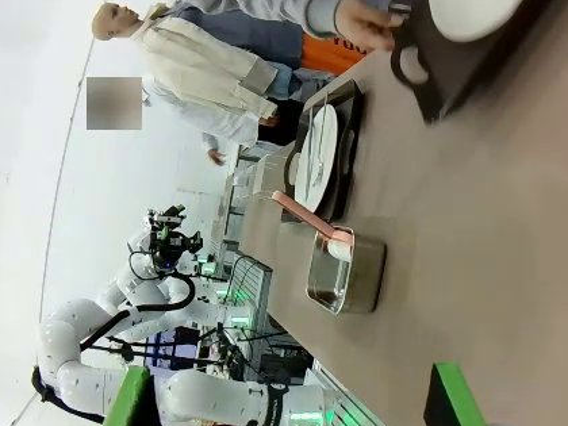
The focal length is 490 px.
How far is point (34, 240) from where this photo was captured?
187.70 inches

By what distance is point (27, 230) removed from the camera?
4736 mm

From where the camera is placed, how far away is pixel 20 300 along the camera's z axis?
15.494ft

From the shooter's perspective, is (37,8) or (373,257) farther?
(37,8)

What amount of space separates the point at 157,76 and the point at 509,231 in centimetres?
183.4

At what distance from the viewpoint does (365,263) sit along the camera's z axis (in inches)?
26.39

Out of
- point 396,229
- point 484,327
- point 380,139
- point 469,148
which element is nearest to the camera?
point 484,327

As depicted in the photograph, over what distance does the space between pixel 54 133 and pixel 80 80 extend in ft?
2.057

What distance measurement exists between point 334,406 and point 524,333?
0.780 metres

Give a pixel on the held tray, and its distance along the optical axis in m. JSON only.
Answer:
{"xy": [464, 62], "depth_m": 0.519}

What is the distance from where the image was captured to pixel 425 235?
23.39 inches

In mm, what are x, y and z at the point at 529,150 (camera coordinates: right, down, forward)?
(235, -63, 429)

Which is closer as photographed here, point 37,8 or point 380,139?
point 380,139

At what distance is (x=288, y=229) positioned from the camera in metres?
1.257

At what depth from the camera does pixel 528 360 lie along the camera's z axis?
0.376 metres

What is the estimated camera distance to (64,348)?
3.521 ft

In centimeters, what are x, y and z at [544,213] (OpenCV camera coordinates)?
(23.2, -0.3, 39.6)

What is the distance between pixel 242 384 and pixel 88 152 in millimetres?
4461
